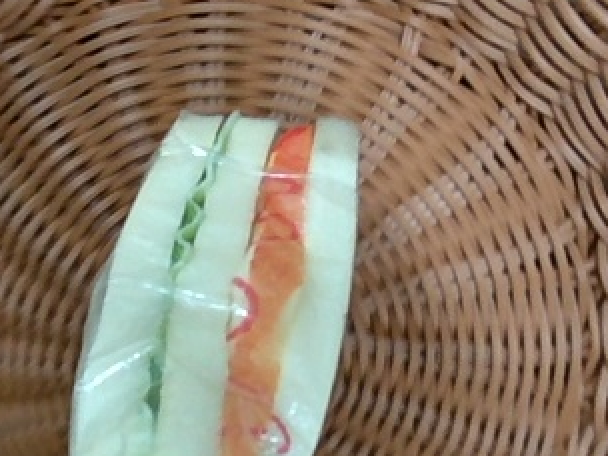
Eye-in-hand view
The wrapped sandwich at column 221, row 389 is how far from the camera?
Somewhere near 14.3cm.

Which of the surface at column 229, row 311 and the surface at column 475, row 273 is at the front, depth-wise?
Going with the surface at column 229, row 311.

What distance is the surface at column 459, row 353 from the camera at?
24.0cm.

Would you say the surface at column 519, row 203 sits under 10cm away from the camera? True or false?
False.

distance camera the surface at column 497, row 243
Depth: 23.5cm.

Tell me the distance from the viewpoint to the surface at column 579, row 153.
It's about 22.5cm away.

From where this photo was taken, how far away is the surface at column 403, row 101?
23.2cm.

